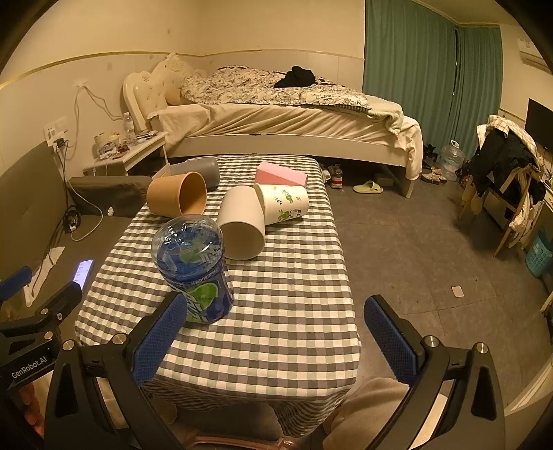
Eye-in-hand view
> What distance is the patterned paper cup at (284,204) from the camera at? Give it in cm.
I'd estimate 32.3 centimeters.
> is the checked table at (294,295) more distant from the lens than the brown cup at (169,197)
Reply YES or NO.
NO
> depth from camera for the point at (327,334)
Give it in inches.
The depth is 8.4 inches.
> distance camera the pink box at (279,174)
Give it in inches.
It's roughly 15.3 inches from the lens.
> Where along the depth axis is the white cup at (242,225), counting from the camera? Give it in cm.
Close to 26.0 centimeters.
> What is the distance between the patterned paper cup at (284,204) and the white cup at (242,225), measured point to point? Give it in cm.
The distance is about 9.1 centimeters.
